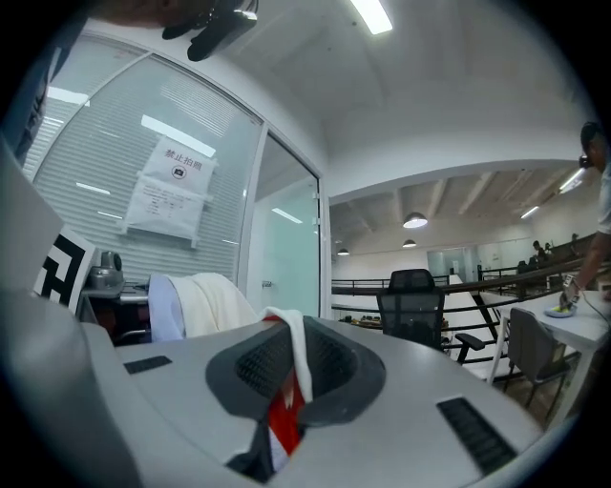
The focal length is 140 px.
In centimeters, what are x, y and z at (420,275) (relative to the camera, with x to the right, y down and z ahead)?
(76.8, 21.0, 80.7)

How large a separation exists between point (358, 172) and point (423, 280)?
1327mm

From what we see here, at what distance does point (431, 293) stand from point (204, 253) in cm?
132.3

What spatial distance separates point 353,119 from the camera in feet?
5.300

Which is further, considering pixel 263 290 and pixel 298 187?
pixel 298 187

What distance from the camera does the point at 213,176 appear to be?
0.645 metres

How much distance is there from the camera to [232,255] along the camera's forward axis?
2.325 ft

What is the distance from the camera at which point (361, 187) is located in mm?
1508

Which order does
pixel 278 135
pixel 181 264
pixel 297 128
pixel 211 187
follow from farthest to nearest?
pixel 297 128
pixel 278 135
pixel 211 187
pixel 181 264

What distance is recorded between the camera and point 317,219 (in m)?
1.499

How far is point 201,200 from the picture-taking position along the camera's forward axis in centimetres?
59.9

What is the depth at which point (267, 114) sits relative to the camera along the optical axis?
3.113 feet

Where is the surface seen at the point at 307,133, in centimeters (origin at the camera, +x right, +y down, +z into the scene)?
(2.6, -130.7, 145.7)

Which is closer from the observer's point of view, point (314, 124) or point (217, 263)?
point (217, 263)

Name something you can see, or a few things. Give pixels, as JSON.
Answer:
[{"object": "cream-white fabric garment", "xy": [300, 362]}, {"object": "black mesh-backed office chair", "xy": [412, 308]}]

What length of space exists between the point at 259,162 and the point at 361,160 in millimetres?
1263

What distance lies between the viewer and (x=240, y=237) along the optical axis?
2.474 feet

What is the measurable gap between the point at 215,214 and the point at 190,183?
198 mm
